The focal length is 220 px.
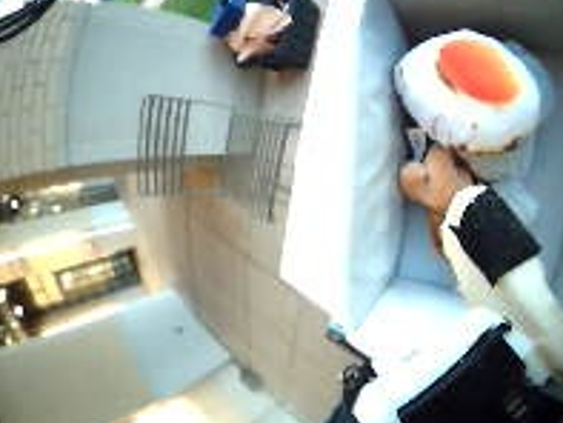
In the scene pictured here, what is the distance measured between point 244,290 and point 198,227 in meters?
0.991

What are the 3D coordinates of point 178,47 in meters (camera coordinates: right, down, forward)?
(-0.591, -0.862, 0.940)

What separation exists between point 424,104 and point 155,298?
16.203 feet

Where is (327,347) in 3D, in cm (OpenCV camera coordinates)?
(33.4, 111.1, 157.3)

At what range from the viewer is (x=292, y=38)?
0.979 metres

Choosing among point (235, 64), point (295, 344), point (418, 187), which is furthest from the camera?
point (295, 344)

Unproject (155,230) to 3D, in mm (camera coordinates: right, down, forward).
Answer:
(-2526, 379, 4111)

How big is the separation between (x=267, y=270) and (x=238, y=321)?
1088mm

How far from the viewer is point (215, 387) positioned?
2.572 m

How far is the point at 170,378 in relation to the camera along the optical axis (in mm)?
2552

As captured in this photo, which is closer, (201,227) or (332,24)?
(332,24)

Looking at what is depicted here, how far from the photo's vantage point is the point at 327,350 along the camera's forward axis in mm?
1580

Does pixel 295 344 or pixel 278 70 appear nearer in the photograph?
pixel 278 70

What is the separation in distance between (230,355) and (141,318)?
5.942 ft

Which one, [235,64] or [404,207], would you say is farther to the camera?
[235,64]

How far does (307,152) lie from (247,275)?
1.918 metres

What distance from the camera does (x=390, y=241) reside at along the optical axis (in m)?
0.222

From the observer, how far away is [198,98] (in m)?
1.153

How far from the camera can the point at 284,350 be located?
197.6 cm

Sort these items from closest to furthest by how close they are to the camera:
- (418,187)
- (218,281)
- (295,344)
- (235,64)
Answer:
(418,187), (235,64), (295,344), (218,281)

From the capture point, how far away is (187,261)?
10.444ft

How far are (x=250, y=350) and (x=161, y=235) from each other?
104.50 inches

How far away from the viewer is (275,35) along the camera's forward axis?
3.265 ft
